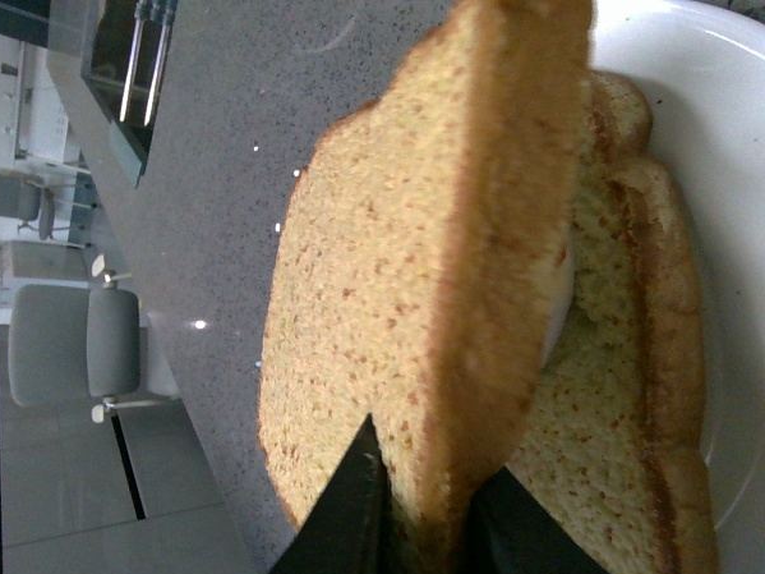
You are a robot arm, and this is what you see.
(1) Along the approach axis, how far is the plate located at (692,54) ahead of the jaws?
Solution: 6.4 cm
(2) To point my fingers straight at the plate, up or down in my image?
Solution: up
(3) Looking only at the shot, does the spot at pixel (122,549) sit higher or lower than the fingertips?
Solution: lower
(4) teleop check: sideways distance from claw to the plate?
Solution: 7.5 cm to the right
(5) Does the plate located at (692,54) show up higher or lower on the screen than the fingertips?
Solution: higher
